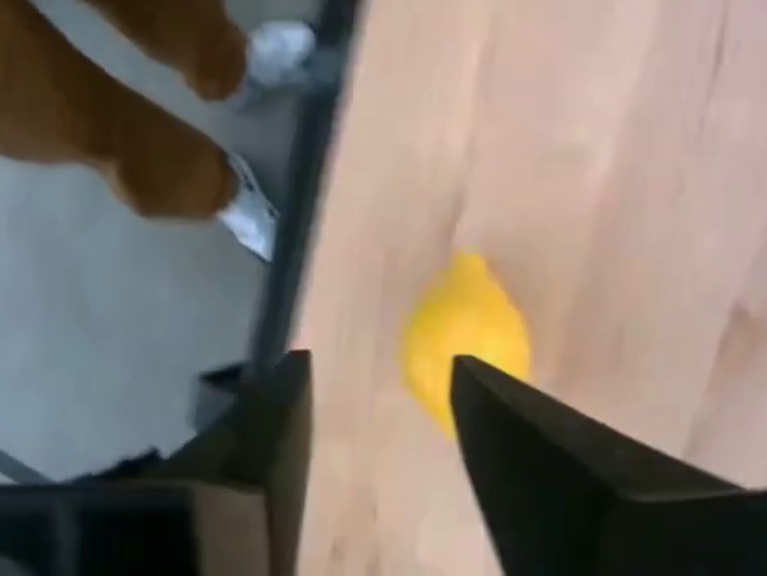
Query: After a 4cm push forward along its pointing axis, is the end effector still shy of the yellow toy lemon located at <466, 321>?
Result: yes
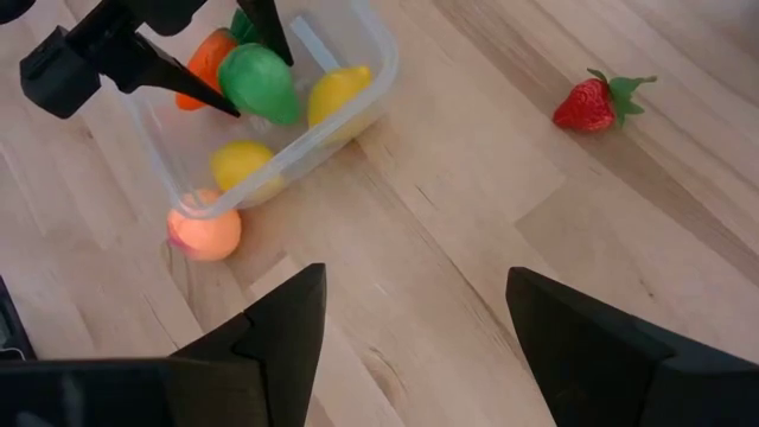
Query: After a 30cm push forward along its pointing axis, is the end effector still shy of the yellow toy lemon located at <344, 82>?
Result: no
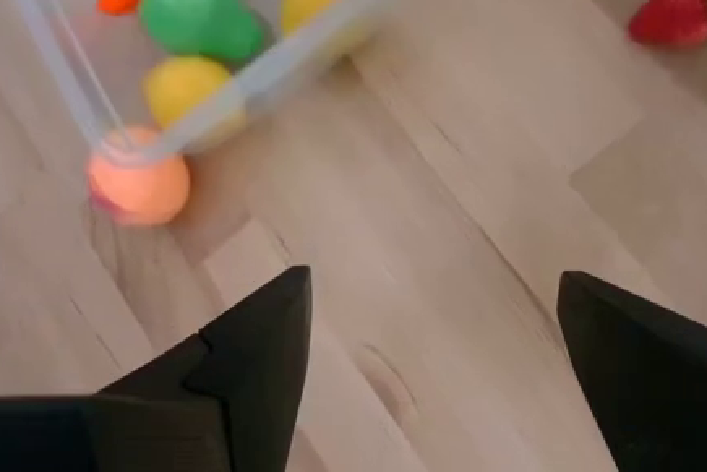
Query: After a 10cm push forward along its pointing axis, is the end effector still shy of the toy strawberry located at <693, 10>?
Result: yes
